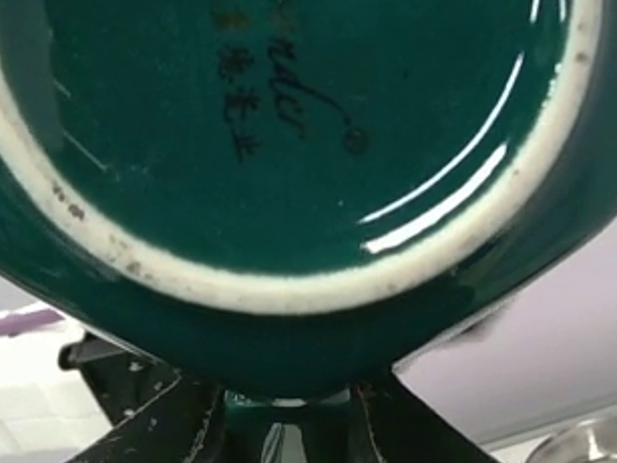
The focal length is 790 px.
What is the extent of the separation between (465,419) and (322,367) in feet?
2.683

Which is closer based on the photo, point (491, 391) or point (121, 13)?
point (121, 13)

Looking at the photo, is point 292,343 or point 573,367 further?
point 573,367

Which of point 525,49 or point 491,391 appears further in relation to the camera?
point 491,391

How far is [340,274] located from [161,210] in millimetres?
22

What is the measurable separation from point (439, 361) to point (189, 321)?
0.759 meters

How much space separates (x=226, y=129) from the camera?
91mm

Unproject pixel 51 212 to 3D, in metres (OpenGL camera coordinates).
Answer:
(-0.028, 0.002, -0.084)

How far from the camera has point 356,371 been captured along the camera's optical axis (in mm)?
93

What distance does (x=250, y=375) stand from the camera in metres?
0.093

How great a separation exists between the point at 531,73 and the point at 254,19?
3.2 cm

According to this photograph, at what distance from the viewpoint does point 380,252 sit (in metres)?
0.088

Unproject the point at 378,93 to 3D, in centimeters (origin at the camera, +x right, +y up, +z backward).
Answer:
(0.8, 1.6, -9.1)

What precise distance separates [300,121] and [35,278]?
3.5cm

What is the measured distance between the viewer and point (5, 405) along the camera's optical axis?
32.3cm

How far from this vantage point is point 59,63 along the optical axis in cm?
8.8

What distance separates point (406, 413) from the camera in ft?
0.319

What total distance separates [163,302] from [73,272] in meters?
0.011

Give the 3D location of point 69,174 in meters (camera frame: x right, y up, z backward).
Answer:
(-0.026, 0.006, -0.086)

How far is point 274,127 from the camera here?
0.300 ft

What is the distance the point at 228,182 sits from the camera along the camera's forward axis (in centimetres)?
9.2
